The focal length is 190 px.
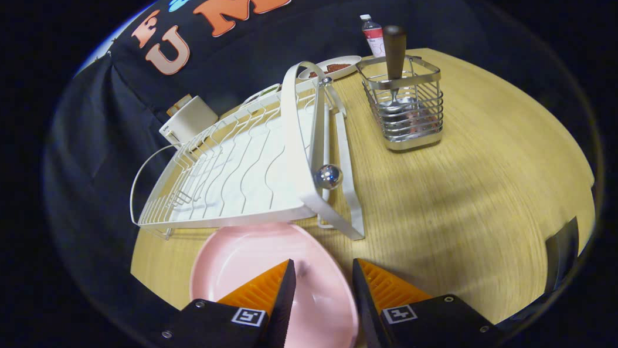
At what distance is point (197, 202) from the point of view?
1.064ft

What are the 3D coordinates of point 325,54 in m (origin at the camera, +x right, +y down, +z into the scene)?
(0.053, -0.518, 0.587)

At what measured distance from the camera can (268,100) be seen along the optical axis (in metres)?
0.302

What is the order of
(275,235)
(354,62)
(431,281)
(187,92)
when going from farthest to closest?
(187,92), (354,62), (275,235), (431,281)

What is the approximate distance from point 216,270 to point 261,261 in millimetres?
76

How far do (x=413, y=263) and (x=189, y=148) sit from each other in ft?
1.643

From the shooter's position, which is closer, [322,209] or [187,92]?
[322,209]

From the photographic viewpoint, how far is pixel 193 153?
0.463 meters

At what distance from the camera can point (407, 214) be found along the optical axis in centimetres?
15.7

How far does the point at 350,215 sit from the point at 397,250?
0.196 feet

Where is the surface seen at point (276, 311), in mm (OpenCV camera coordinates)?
(-18, 80, 73)

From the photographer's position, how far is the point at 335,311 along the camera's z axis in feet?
0.370

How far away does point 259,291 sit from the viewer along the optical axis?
0.093m

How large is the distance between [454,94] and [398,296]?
0.338m

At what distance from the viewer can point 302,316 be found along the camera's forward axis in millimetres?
123

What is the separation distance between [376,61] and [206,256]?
345mm

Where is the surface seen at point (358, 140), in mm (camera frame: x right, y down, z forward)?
(66, -52, 249)

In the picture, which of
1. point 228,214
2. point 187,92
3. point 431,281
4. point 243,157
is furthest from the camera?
point 187,92

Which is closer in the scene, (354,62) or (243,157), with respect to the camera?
(243,157)

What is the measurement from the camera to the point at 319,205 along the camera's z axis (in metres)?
0.104

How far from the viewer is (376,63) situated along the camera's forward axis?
18.7 centimetres

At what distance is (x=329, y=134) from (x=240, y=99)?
694mm

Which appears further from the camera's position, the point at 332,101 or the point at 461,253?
the point at 332,101
